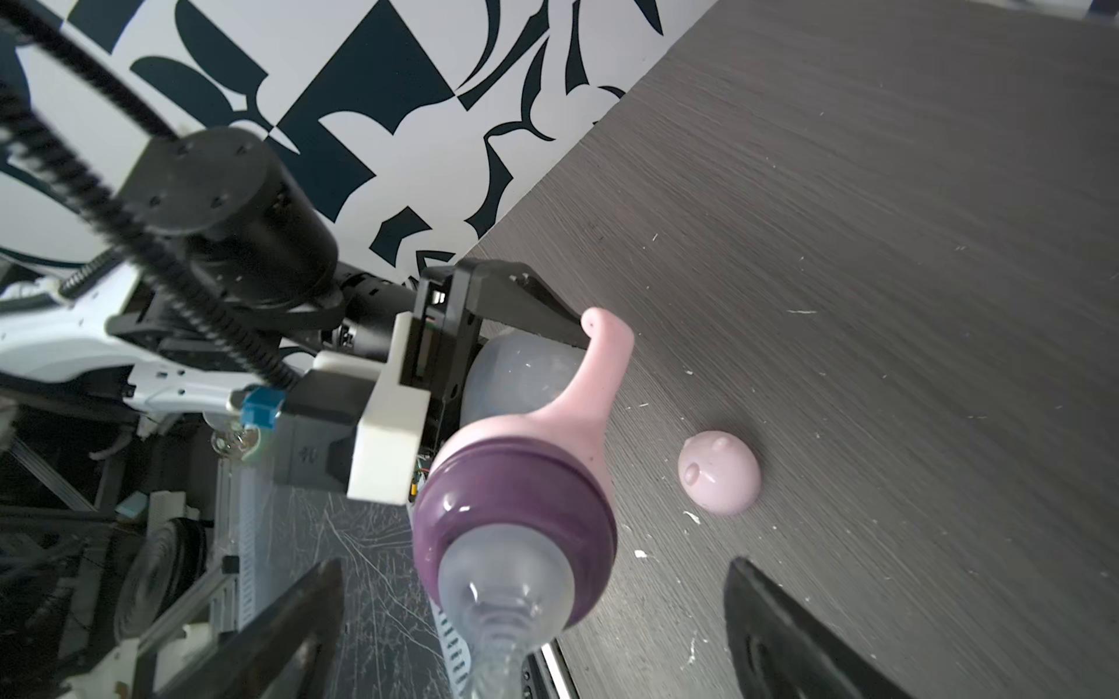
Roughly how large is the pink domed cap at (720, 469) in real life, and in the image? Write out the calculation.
Real span ≈ 6.2 cm
Edge pixels: (702, 506), (737, 437)
Span in the image = √((737 − 702)² + (506 − 437)²) = 77 px
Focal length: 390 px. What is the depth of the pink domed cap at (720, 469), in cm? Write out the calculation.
Distance from the camera = focal length × real span / span in the image = 390 × 6.2 / 77 = 31.4 cm
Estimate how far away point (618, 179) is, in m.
0.57
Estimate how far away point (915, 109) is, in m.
0.39
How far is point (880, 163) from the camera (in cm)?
38.9
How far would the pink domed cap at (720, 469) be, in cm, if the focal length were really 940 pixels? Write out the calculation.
Distance from the camera = focal length × real span / span in the image = 940 × 6.2 / 77 = 75.7 cm
